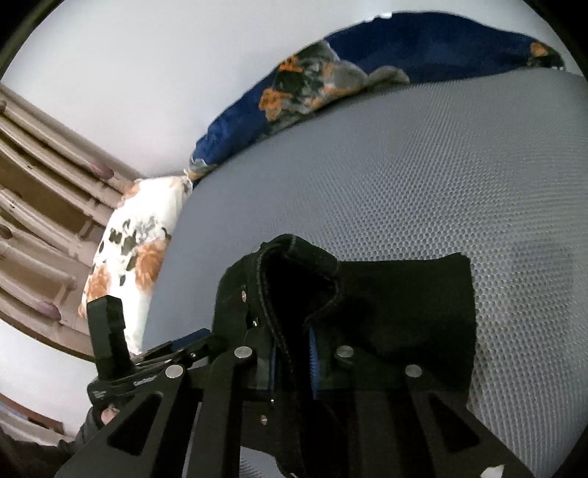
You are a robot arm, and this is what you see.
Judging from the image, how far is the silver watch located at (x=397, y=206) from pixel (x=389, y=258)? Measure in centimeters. silver watch not found
